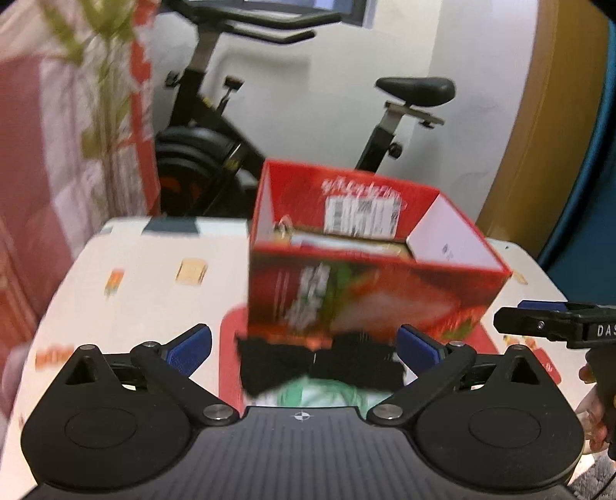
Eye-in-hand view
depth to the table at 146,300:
331 mm
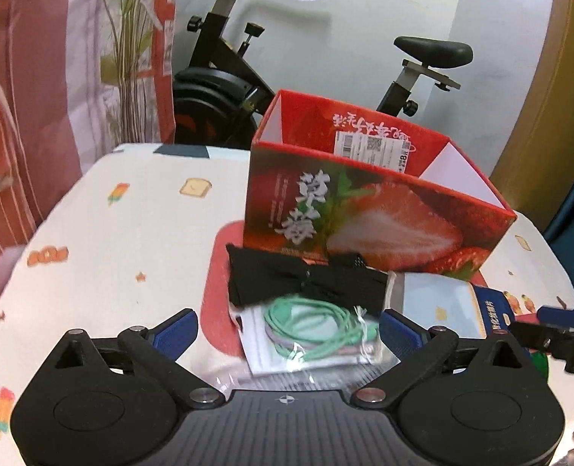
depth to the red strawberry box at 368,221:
278 mm
